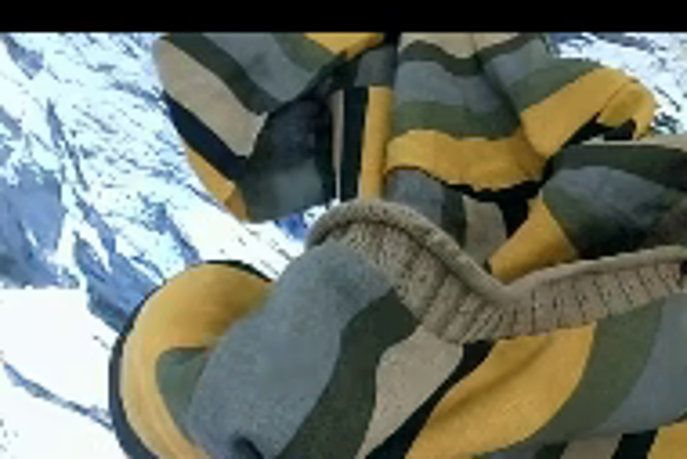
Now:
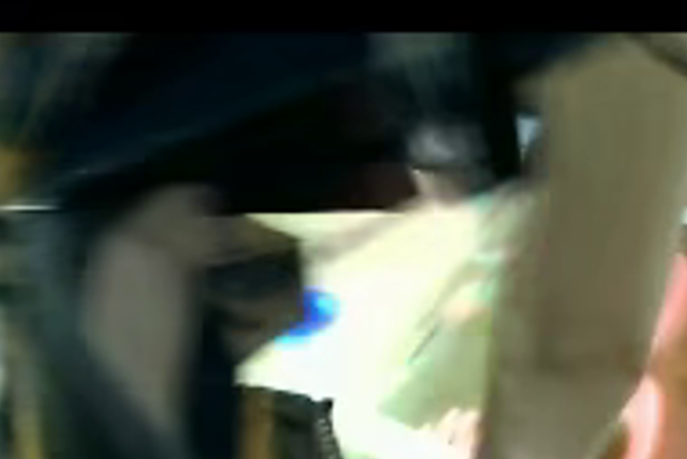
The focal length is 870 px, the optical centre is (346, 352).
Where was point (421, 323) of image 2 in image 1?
out of view
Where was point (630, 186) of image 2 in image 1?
out of view
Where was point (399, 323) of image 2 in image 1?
out of view
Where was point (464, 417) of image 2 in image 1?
out of view
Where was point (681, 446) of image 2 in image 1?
out of view
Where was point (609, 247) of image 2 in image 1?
out of view
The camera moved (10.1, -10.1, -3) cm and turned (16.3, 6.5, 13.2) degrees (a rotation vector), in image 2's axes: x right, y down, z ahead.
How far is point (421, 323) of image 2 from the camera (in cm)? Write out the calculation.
Match in image 1: out of view, so can't triangulate
Depth ~ 66.1 cm
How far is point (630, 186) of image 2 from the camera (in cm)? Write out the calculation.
Match in image 1: out of view, so can't triangulate
Depth ~ 43.3 cm
